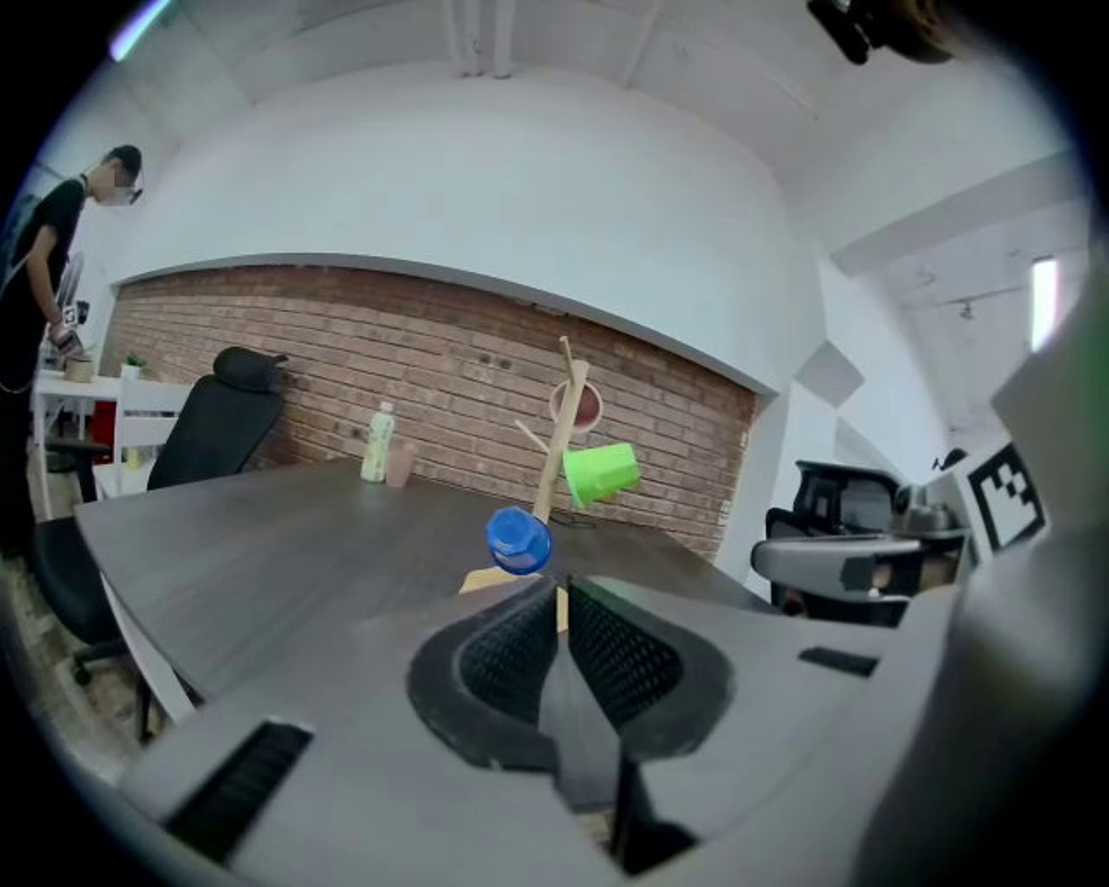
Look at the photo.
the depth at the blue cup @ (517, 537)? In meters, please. 0.242 meters
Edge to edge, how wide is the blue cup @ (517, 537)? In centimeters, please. 7.0 centimeters
